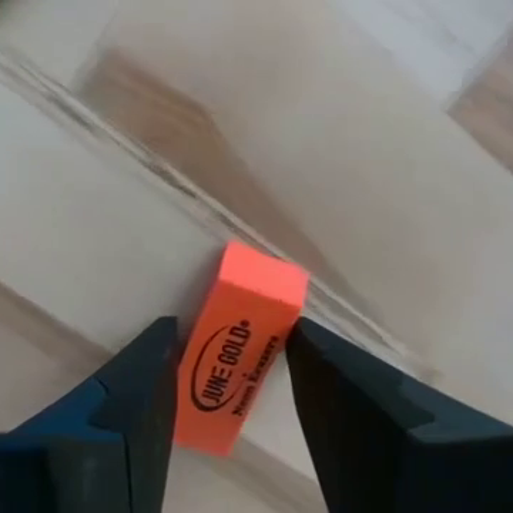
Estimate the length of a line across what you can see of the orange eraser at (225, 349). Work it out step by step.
Real span ≈ 1.7 cm
Endpoints: (192, 336), (268, 367)
Apparent span = √((268 − 192)² + (367 − 336)²) = 82 px
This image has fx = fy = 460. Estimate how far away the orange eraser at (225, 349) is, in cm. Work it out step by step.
Distance = focal length × real span / apparent span = 460 × 1.7 / 82 = 9.5 cm
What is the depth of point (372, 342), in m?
0.10
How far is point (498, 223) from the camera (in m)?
0.10
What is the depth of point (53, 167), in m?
0.08
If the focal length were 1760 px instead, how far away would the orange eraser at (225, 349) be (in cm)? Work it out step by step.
Distance = focal length × real span / apparent span = 1760 × 1.7 / 82 = 36.5 cm
